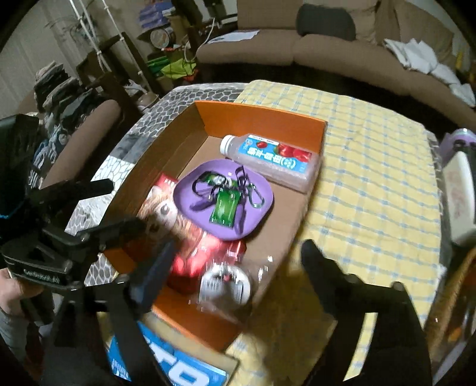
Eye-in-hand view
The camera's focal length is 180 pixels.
Is the breadth of the bottle @ [272, 162] smaller than 8cm? (yes/no)
Yes.
How much distance separates the camera from the bottle @ [272, 162], in centimetres? Digits only.
26.4
